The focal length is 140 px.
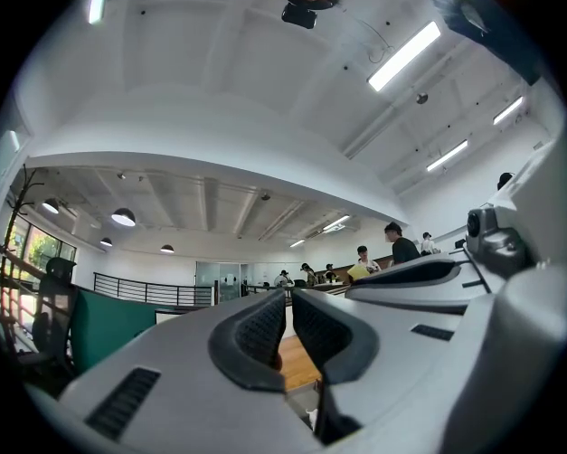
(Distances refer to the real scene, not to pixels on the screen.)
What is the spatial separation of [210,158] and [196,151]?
0.17 meters

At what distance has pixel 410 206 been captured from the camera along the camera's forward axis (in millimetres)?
3365

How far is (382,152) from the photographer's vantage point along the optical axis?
2493mm

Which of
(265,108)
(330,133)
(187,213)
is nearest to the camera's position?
(265,108)

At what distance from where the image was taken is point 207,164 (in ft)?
3.65

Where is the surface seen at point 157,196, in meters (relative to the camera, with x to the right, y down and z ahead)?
(-4.082, -0.956, 3.453)

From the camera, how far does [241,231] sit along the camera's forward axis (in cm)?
625.6

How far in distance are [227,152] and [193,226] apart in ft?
18.14

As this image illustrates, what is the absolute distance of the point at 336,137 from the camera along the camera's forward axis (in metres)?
2.36

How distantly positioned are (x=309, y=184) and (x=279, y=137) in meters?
0.87

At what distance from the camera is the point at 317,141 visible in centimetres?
224.6

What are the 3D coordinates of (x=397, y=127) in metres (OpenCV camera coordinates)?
(2.307, -1.989, 1.884)

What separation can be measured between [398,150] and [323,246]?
15.353ft

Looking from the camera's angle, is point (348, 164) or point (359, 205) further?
point (348, 164)

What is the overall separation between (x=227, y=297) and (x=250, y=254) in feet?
7.53

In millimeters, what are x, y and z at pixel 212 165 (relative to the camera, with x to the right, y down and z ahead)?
(-677, -575, 1140)

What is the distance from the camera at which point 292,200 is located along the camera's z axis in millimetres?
4345

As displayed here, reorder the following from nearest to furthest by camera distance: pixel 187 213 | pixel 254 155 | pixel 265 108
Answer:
pixel 254 155
pixel 265 108
pixel 187 213

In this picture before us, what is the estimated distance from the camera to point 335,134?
90.26 inches

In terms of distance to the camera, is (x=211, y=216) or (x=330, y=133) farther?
(x=211, y=216)

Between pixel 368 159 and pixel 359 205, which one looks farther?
pixel 368 159

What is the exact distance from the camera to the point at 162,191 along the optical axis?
3309mm

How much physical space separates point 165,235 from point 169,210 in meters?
1.68
